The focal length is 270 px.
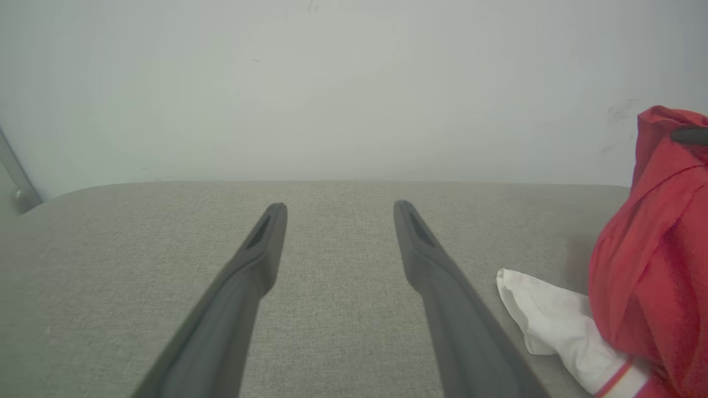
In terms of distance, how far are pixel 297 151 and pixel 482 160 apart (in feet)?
1.457

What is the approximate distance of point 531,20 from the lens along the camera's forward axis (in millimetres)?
513

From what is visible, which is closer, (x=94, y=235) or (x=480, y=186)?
(x=94, y=235)

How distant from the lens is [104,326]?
0.202 meters

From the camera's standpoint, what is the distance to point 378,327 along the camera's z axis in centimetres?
21.5

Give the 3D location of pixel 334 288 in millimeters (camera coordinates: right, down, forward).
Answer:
(-16, 90, 246)

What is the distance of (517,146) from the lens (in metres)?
0.649

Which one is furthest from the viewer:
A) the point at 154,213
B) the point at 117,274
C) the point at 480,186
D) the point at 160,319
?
the point at 480,186

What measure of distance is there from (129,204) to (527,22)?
2.460 ft

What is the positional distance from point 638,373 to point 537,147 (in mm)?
609

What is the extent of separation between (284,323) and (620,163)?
3.084 ft

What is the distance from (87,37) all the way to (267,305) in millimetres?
600

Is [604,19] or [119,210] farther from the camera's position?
[604,19]

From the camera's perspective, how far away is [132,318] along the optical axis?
0.209m

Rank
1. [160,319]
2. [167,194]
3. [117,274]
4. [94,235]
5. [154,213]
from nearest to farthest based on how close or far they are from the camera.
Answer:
[160,319], [117,274], [94,235], [154,213], [167,194]

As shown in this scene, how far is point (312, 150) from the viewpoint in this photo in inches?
23.85

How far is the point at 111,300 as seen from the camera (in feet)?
0.728

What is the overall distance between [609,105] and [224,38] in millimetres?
859

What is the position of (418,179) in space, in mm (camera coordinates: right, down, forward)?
(163, -24, 668)

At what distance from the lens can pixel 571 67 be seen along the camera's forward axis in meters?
0.564

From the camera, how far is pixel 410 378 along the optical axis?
185mm

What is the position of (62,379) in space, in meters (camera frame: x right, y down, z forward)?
(-0.197, 0.130, 0.167)

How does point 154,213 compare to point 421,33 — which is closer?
point 154,213
